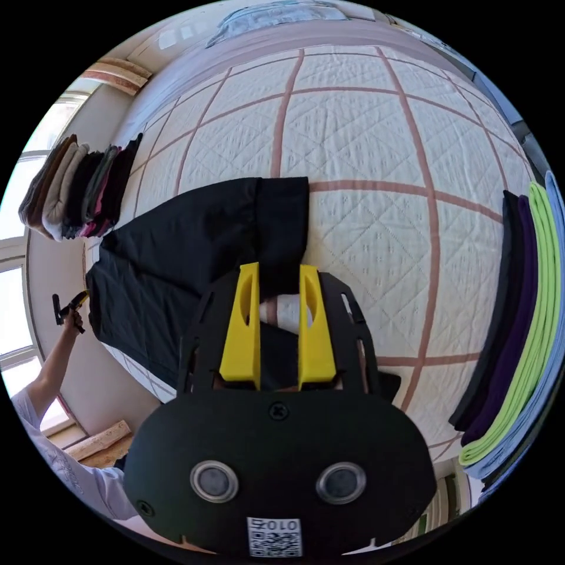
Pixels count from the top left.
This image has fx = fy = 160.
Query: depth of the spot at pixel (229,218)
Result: Approx. 18.4 cm
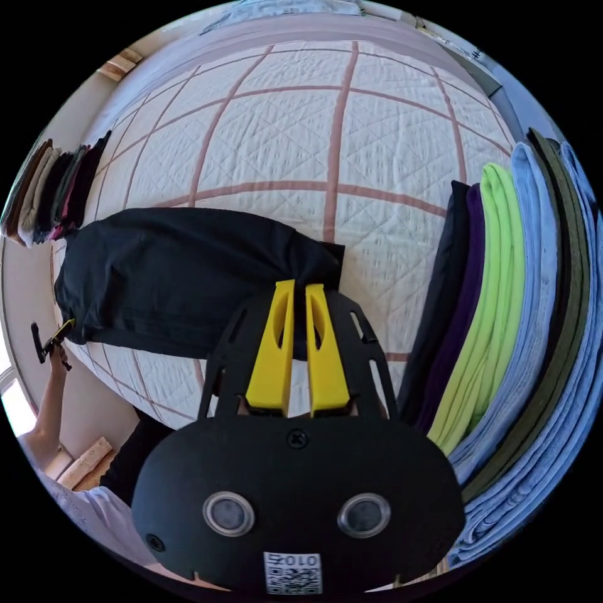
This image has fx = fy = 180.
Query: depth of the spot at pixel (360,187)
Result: Approx. 16.1 cm
